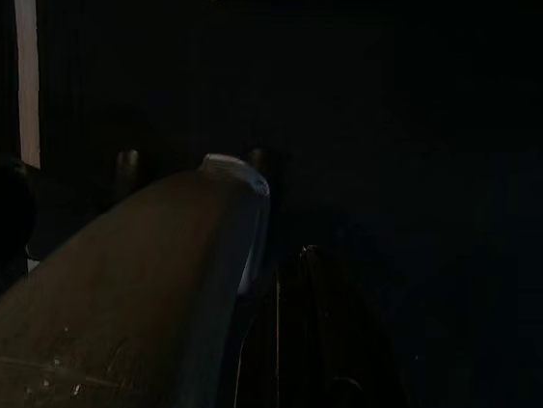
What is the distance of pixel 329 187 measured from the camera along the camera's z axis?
0.612 meters

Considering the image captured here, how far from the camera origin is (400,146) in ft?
1.939

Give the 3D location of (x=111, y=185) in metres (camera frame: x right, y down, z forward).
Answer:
(-0.265, -0.031, 0.646)

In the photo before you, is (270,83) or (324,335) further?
(270,83)

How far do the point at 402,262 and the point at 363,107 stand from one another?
25.3cm

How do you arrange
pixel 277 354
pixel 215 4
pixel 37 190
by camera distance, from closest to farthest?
pixel 277 354 < pixel 37 190 < pixel 215 4

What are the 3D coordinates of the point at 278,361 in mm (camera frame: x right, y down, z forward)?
(1, 27, 68)

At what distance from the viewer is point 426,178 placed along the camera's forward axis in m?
0.599

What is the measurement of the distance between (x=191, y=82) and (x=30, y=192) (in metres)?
0.347

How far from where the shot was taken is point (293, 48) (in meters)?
0.573

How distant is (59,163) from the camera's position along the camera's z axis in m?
0.651

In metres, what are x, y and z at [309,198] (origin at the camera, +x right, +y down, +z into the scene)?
(0.060, -0.010, 0.618)

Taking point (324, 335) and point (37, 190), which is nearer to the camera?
point (324, 335)

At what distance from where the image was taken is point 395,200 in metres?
0.608

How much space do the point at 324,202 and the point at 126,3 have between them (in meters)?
0.433

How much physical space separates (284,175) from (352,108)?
5.69 inches

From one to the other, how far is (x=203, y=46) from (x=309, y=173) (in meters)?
0.251

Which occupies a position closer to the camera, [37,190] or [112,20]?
[37,190]

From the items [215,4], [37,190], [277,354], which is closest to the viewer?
[277,354]

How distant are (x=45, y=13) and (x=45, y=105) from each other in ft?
0.466

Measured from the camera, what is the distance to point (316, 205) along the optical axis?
0.619m

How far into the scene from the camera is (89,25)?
60.4 centimetres

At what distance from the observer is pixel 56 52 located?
61.8 centimetres
